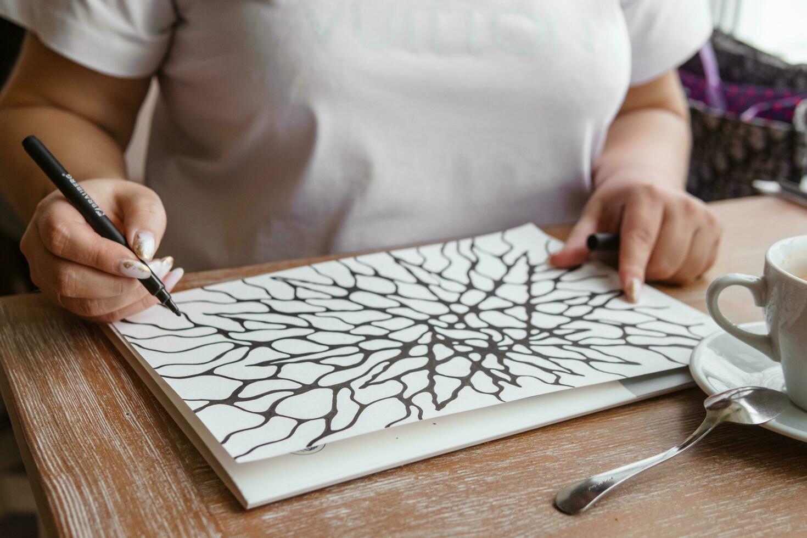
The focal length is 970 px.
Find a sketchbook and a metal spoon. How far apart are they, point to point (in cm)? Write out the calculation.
Sketchbook: at (402, 355), depth ≈ 50.3 cm
Metal spoon: at (716, 414), depth ≈ 45.8 cm
Difference across the image ≈ 14.9 cm
Depth difference = 50.3 - 45.8 = 4.5 cm
Total distance = √(difference across the image² + depth difference²) = √(14.9² + 4.5²) = 15.6 cm
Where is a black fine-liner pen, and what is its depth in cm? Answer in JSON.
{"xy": [90, 211], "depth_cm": 51.7}
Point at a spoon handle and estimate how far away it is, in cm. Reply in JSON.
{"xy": [617, 476], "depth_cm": 42.6}
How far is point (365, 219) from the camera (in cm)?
74.3
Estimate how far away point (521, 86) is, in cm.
74.1
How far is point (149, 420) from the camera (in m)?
0.459
